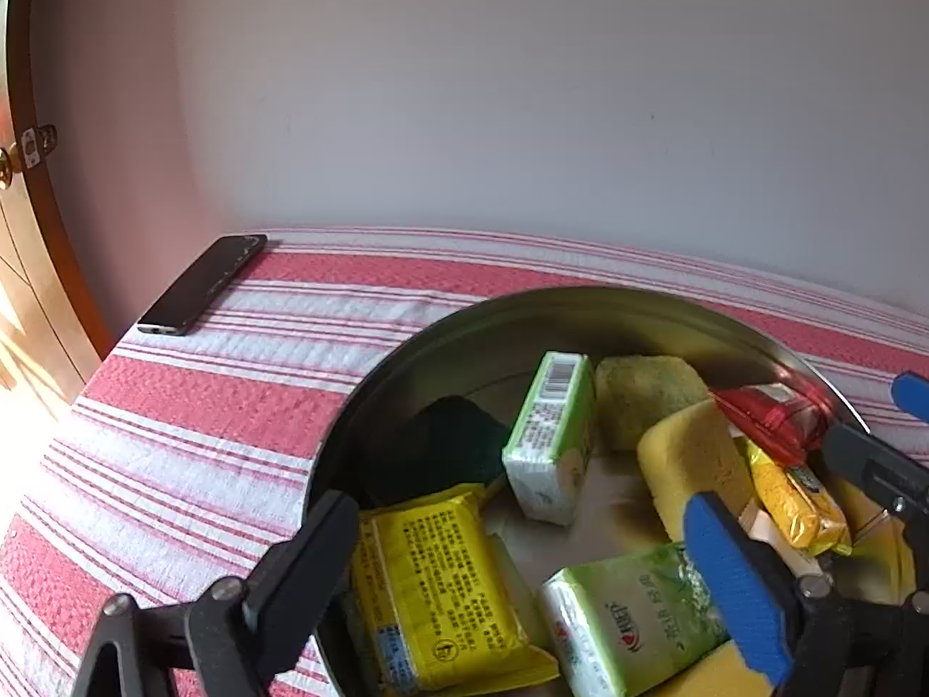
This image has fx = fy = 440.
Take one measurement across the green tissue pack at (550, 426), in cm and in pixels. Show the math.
Physical size ≈ 7.9 cm
Edges: (530, 518), (568, 352)
Size in the image = √((568 − 530)² + (518 − 352)²) = 170 px
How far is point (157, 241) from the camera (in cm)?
44.0
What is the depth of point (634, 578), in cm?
13.9
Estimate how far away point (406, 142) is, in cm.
36.7
